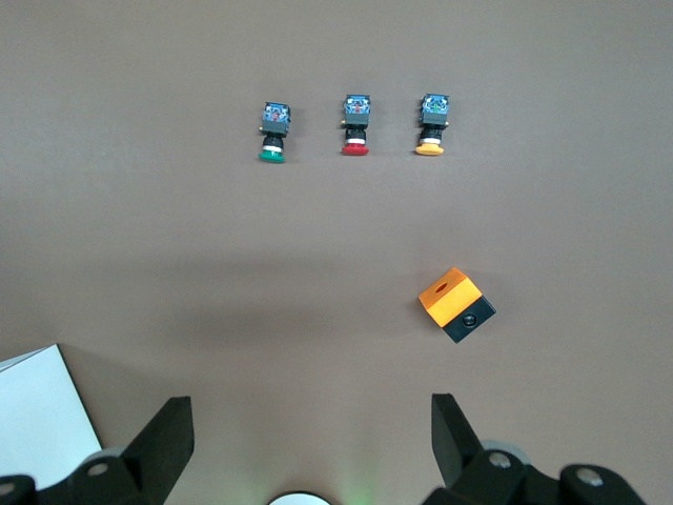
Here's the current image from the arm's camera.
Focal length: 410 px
Camera distance of the spot at pixel (318, 473)?
[A] 26.8 inches
[B] 87.5 inches
[C] 157.9 inches
[D] 48.4 inches

[A] 26.8 inches

Along the viewing direction, how far away is the spot at pixel (264, 48)?
[A] 67.9 inches
[B] 39.1 inches
[C] 22.6 inches
[D] 13.0 inches

[C] 22.6 inches

What depth would a depth sensor at the camera report for the spot at pixel (20, 342)?
[A] 39.0 inches
[B] 25.9 inches

[B] 25.9 inches

i need the depth for the spot at pixel (53, 410)
[A] 23.9 inches
[B] 37.2 inches

[A] 23.9 inches

Can you see whether the spot at pixel (469, 471) or the spot at pixel (7, 235) is farther from the camera?
[A] the spot at pixel (469, 471)
[B] the spot at pixel (7, 235)

[B] the spot at pixel (7, 235)

I want to know how far the spot at pixel (627, 360) is from the camera.
[A] 97.1 inches
[B] 49.0 inches
[C] 24.7 inches

[C] 24.7 inches

